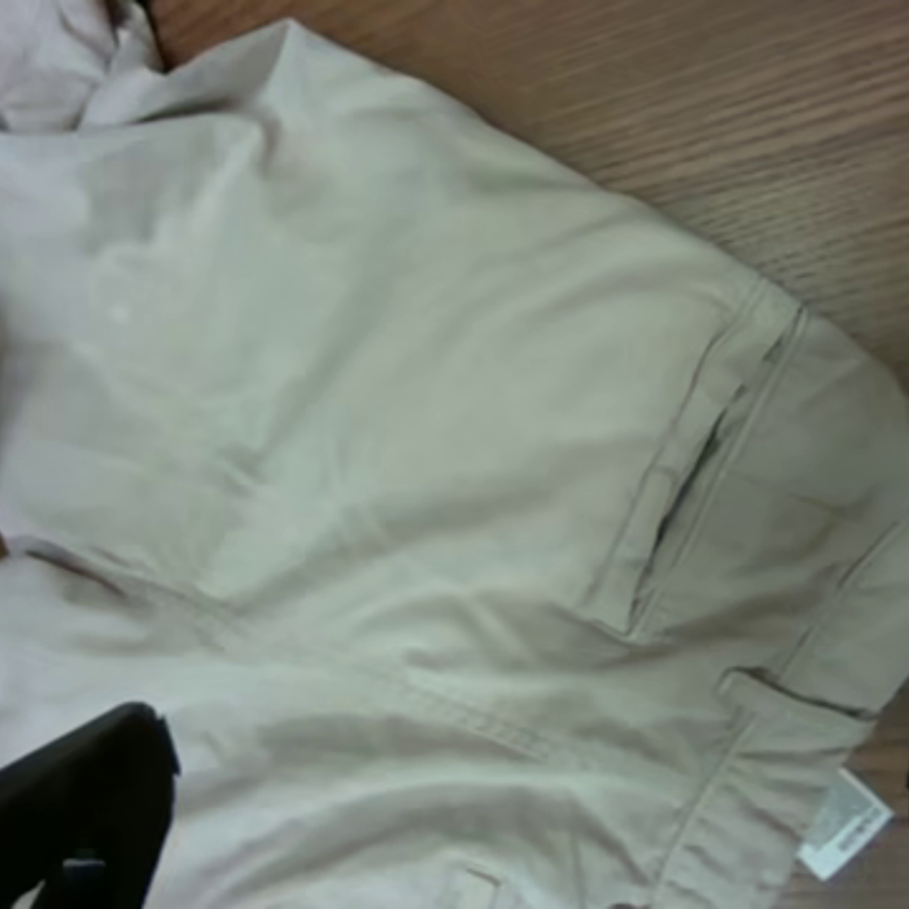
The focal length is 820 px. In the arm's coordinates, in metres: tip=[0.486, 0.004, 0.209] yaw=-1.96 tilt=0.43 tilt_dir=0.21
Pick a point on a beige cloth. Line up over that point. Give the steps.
Beige cloth: at (478, 506)
Going straight down, the gripper lands at: (687, 505)
Gap right in the image ≈ -0.079 m
Gap up in the image ≈ -0.004 m
Image right, in the arm's axes = (cos(yaw), sin(yaw)) = (cos(-1.96), sin(-1.96)) = (-0.379, -0.925)
Image up, in the arm's axes = (-sin(yaw), cos(yaw)) = (0.925, -0.379)
Move = gap right × image right + gap up × image up = -0.079 × (-0.379, -0.925) + (-0.004) × (0.925, -0.379) = (0.026, 0.075) m
Target = tip + move = (0.486, 0.004) + (0.026, 0.075) = (0.512, 0.079) m
Distance to move = √(0.026² + 0.075²) = 0.079 m
Lined up before moving (within 0.02 m)? 0.079 ≥ 0.02, so no
